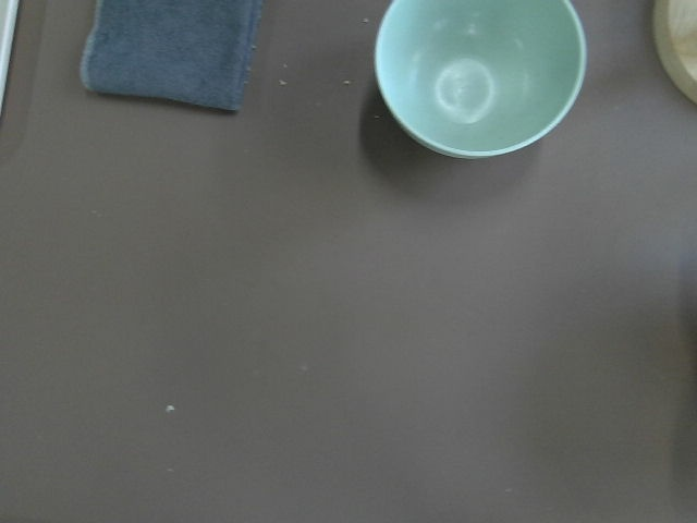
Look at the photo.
Taking depth into account, what's the distance between the surface at x=557, y=385 and the surface at x=538, y=157?
A) 11.1 cm B) 7.3 cm C) 16.8 cm
Answer: C
Taking depth into account, what's the distance between the surface at x=8, y=300 and the surface at x=75, y=158?
A) 58.0 cm B) 26.4 cm C) 12.0 cm
Answer: C
Taking depth into account, what's the distance between the surface at x=362, y=260 and the surface at x=361, y=228? Measure in cm.
Answer: 2.5 cm
Looking at this photo, what's the depth of the surface at x=538, y=157?
A) 37.8 cm B) 84.7 cm C) 56.5 cm D) 25.2 cm
Answer: A
